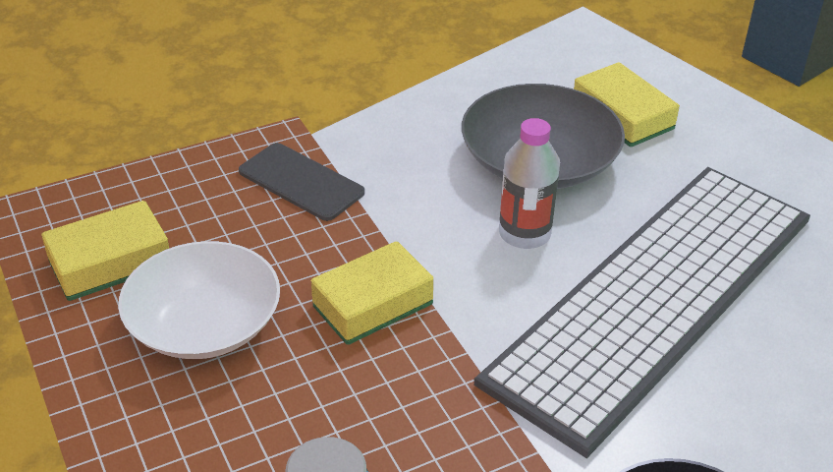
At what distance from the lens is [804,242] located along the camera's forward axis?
1.23m

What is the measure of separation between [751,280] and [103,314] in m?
0.67

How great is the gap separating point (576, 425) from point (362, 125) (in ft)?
1.71

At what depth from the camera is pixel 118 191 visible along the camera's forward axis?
1.28m

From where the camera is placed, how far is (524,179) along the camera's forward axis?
1156mm

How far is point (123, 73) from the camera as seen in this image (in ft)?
8.64

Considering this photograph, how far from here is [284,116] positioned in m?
2.51

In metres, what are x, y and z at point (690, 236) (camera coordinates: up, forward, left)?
(-0.001, 1.210, -0.295)

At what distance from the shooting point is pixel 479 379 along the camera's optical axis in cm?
106.0

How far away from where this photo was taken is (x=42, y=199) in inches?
49.98

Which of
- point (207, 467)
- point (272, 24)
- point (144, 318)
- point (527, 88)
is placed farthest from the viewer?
point (272, 24)

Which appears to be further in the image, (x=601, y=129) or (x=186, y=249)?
(x=601, y=129)

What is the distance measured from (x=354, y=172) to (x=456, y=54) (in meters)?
1.46

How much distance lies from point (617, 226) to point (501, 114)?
0.22 m

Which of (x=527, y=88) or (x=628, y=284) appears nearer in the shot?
(x=628, y=284)

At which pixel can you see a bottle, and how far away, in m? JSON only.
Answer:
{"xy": [529, 187], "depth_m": 1.161}

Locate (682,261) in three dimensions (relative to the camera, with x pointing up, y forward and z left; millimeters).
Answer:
(-26, 1184, -280)

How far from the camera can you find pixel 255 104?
100.24 inches
